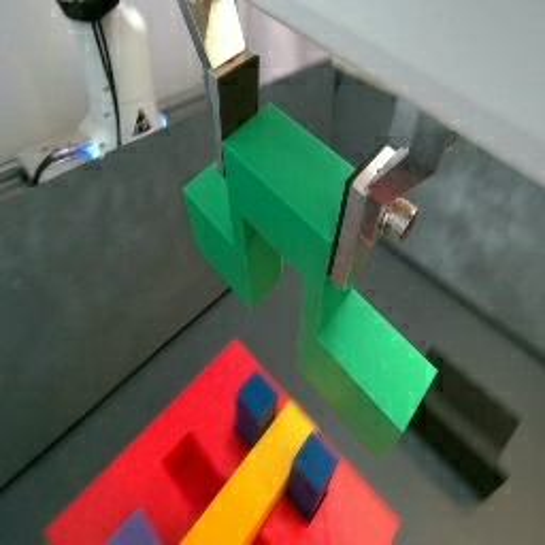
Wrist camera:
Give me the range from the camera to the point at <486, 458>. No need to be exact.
Around 14 in.
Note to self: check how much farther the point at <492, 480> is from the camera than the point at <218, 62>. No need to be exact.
Around 9 in.
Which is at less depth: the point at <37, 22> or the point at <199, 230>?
The point at <199, 230>.
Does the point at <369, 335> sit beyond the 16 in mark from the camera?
No.
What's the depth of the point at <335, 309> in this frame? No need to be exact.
Around 7 in.
